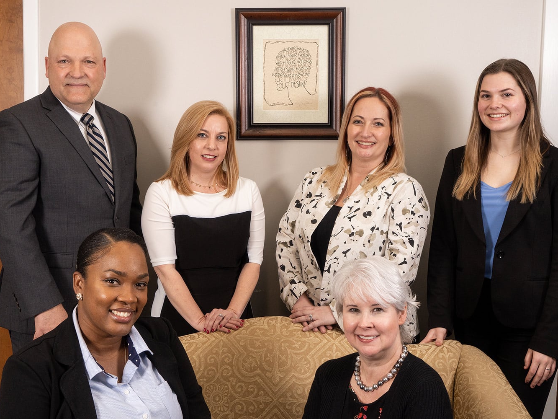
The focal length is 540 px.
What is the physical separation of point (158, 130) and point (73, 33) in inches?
31.7

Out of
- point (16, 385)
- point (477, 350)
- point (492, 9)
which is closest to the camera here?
point (16, 385)

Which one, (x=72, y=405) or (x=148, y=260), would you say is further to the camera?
(x=148, y=260)

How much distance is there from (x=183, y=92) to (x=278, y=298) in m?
1.23

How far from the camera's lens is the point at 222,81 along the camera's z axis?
2.91 metres

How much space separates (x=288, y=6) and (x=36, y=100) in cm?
137

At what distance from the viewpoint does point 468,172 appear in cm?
224

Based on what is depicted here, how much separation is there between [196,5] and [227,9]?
16 centimetres

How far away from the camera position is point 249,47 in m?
2.86

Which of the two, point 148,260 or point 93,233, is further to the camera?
point 148,260

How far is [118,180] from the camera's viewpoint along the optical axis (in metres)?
2.33

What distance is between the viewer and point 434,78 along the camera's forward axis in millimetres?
2892

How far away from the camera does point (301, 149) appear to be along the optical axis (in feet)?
9.69

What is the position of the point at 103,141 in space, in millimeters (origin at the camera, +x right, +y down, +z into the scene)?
(-756, -293, 2346)

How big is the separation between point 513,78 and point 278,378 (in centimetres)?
149

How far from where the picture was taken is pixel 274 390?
6.91ft

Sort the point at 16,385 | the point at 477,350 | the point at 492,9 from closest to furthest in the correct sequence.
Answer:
1. the point at 16,385
2. the point at 477,350
3. the point at 492,9

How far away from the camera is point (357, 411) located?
1567 millimetres

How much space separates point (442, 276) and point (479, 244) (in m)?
0.23

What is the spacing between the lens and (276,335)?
219 centimetres

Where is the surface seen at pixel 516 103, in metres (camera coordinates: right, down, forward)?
(0.93, -0.41, 2.11)

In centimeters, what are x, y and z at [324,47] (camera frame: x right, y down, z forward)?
(24, -85, 287)
